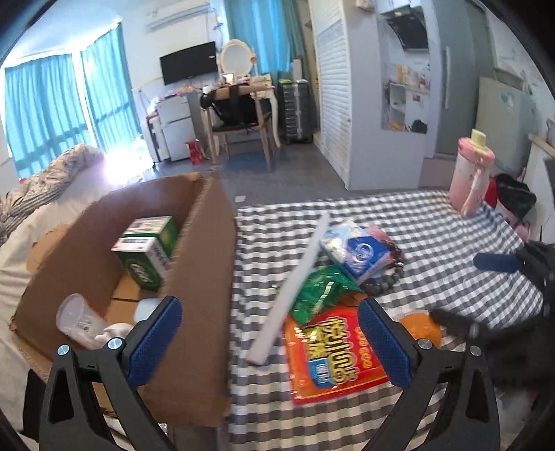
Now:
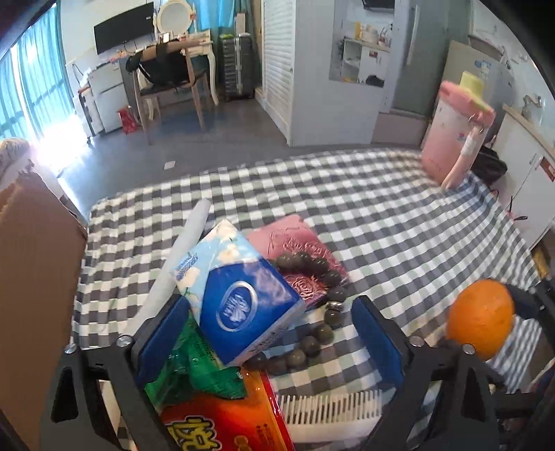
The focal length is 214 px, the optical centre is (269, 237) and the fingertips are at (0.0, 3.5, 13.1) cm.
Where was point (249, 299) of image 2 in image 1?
[369, 250]
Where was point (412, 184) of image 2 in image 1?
[441, 212]
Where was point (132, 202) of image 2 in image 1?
[274, 211]
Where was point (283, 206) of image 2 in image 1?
[368, 222]
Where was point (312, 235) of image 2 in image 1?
[385, 235]
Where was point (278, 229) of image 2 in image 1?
[369, 231]
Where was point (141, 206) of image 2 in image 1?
[282, 214]
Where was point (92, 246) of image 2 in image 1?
[246, 233]
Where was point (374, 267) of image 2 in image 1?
[417, 253]
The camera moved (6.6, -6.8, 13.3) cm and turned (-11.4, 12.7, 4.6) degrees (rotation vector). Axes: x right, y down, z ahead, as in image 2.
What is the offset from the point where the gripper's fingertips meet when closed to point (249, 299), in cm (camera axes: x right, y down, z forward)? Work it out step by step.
In image 1: (369, 250)
Lens distortion: small
Without the rotation = (369, 250) rotated by (11.4, -12.7, -4.6) degrees = (316, 202)
Disparity in y = 202 - 299 = -97 px
Pixels from centre = 202 - 237 = -35 px
Depth = (focal length × move down - pixels from centre × move ahead) / disparity = (214 × (-6.8) - (-35) × 13.3) / (-97) = (-1455.2 - (-465.5)) / (-97) = -989.7 / (-97) = 10.2 cm
Right of the camera = (x - centre x) × depth / focal length = (249 - 269) × 10.2 / 214 = -1.0 cm
Down from the camera = (y - centre y) × depth / focal length = (299 - 237) × 10.2 / 214 = 3.0 cm
From the fingertips = (right, down, depth) - fingertips = (-1.0, 3.0, 10.2) - (0.0, 3.5, 13.1) = (-1.0, -0.5, -2.9) cm
Between the fingers? maybe
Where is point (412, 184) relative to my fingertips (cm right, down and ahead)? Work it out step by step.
In image 1: (441, 212)
Lens distortion: too large to triangulate
Depth by eye ≈ 20.8 cm
Right of the camera ≈ 17.1 cm
Down from the camera ≈ -6.4 cm
From the fingertips = (right, down, depth) - fingertips = (17.1, -6.4, 20.8) - (0.0, 3.5, 13.1) = (17.1, -9.9, 7.7) cm
Between the fingers? no
